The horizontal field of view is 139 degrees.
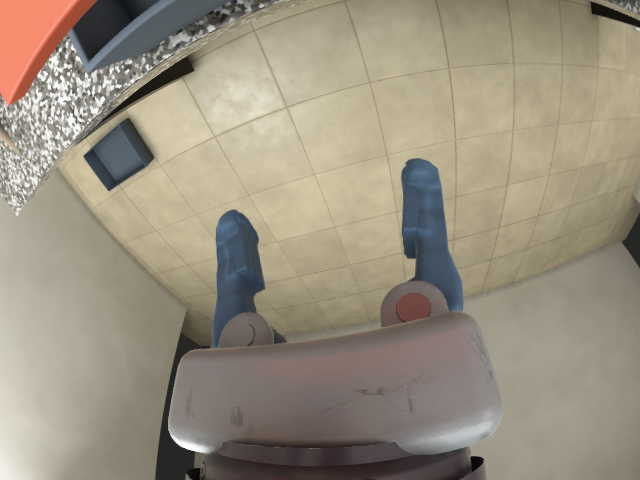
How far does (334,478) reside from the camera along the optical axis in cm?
2.6

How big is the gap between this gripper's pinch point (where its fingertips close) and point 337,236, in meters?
1.17

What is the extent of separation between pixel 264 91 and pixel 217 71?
184 millimetres

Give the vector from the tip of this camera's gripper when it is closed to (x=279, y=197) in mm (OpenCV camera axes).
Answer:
(-175, -164, 991)

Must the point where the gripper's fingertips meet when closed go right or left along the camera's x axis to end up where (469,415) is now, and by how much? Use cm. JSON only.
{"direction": "right", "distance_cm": 2.2}

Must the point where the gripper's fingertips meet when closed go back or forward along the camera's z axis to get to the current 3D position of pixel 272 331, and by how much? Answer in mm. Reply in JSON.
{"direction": "back", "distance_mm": 46}

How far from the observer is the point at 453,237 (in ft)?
4.29

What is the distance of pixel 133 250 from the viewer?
1.33 m

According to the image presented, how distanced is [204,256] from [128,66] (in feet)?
4.42

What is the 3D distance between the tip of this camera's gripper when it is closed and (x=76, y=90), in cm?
25.6

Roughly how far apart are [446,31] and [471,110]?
1.069 ft

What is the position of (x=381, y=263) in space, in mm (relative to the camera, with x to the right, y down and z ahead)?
(343, 131, 1441)

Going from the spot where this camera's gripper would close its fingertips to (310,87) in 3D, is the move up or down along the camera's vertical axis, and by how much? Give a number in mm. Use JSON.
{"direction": "up", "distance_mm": 496}

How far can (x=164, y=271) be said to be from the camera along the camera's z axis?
1470mm

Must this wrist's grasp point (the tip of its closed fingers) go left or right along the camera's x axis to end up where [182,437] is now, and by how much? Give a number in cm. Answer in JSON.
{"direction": "left", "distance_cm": 3.2}

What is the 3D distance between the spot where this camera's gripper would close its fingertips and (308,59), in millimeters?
822

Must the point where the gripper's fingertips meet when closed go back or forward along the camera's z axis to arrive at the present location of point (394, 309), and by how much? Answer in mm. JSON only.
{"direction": "back", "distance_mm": 57}

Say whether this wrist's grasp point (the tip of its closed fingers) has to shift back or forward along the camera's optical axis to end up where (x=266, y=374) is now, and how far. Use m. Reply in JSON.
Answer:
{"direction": "back", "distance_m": 0.074}

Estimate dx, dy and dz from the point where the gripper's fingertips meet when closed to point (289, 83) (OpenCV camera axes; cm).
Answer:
(-10.4, -50.7, 65.2)

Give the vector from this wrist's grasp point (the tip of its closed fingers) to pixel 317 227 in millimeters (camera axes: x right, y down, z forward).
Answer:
(-13, -41, 1119)
